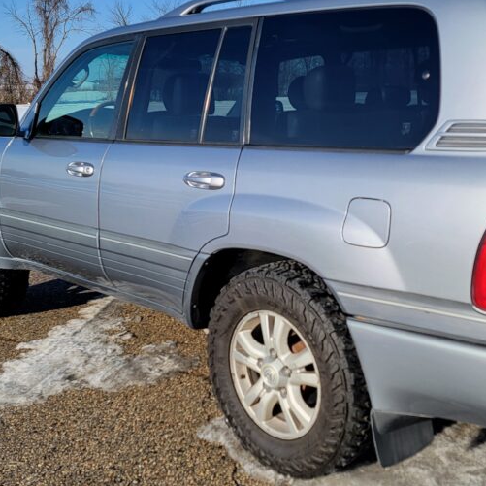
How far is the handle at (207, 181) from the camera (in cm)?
269.6
